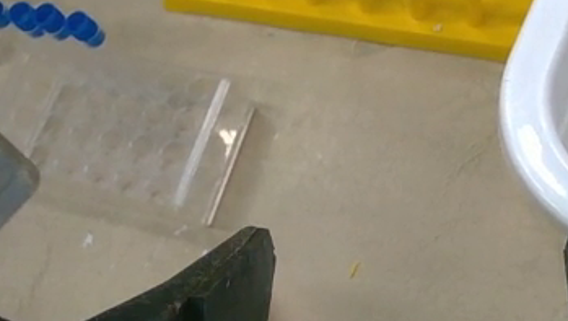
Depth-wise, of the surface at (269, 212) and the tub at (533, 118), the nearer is the tub at (533, 118).
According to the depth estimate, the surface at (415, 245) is 35.9 centimeters from the camera.
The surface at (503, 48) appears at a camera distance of 37.0 centimeters.
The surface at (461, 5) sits 38.3 centimeters from the camera.
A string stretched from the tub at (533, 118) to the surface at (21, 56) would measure 38.5 centimeters.
